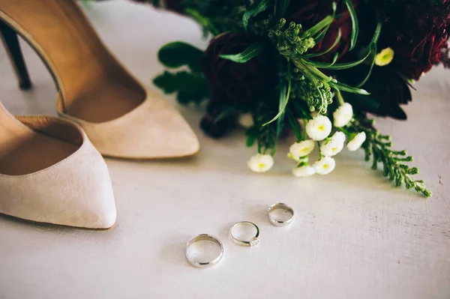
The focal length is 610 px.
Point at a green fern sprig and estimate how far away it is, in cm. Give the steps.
Location: (389, 158)
Opposite edges: (355, 121), (426, 196)
Span in pixels = sqrt((426 - 355)**2 + (196 - 121)**2) = 103 px
True span ~ 6.7 cm
Depth = focal length * true span / span in pixels = 610 * 6.7 / 103 = 39.7 cm
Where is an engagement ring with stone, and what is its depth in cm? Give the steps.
Location: (244, 242)
Opposite edges: (229, 228), (259, 240)
Span in pixels = sqrt((259 - 229)**2 + (240 - 228)**2) = 32 px
True span ~ 1.9 cm
Depth = focal length * true span / span in pixels = 610 * 1.9 / 32 = 36.2 cm
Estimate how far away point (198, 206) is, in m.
0.39
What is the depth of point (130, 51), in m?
0.55
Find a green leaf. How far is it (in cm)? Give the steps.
Location: (283, 97)
Opposite edges: (274, 121), (289, 61)
Span in pixels = sqrt((289 - 274)**2 + (121 - 61)**2) = 62 px
True span ~ 3.9 cm
Depth = focal length * true span / span in pixels = 610 * 3.9 / 62 = 38.4 cm
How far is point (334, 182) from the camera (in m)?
0.40
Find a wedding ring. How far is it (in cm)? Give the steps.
Location: (207, 262)
Opposite edges: (186, 257), (223, 245)
Span in pixels = sqrt((223 - 186)**2 + (257 - 245)**2) = 39 px
True span ~ 2.2 cm
Depth = focal length * true span / span in pixels = 610 * 2.2 / 39 = 34.4 cm
